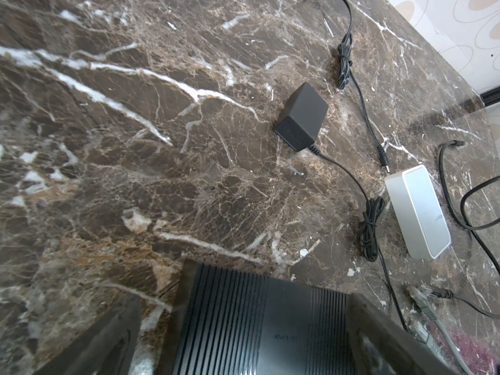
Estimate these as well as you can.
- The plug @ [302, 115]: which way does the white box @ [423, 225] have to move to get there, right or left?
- left
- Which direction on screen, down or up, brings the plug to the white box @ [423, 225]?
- down
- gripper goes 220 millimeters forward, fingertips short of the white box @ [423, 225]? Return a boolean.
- false
